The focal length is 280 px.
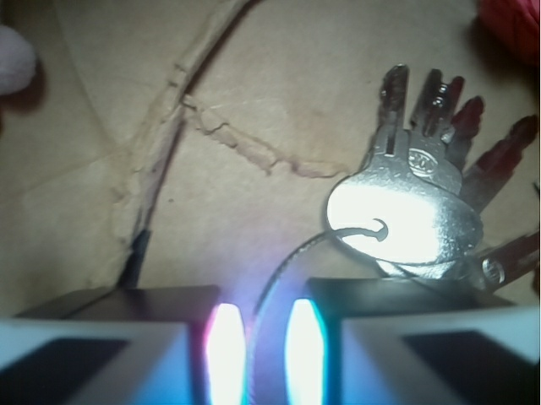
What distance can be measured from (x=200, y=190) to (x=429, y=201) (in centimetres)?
5.7

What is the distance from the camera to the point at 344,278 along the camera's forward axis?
0.066m

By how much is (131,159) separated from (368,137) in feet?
0.192

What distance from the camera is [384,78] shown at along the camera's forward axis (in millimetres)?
71

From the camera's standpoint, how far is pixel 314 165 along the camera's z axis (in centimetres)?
6.9

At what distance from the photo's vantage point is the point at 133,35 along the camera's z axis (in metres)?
0.067

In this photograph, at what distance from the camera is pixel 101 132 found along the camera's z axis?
65 millimetres

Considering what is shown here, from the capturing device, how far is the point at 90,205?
63 millimetres

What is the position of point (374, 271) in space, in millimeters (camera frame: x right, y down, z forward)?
(29, 16, 68)

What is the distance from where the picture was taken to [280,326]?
65 mm

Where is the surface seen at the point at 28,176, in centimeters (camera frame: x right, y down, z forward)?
(-5.5, -0.7, 6.3)

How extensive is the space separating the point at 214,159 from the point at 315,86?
0.032 m

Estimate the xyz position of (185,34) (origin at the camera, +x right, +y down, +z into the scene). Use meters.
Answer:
(-0.018, -0.044, 0.068)

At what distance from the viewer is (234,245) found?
2.58 inches

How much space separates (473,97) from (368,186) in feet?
0.133

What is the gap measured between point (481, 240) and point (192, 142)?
0.254 ft

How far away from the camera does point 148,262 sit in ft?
0.208

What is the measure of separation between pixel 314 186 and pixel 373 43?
0.043 meters
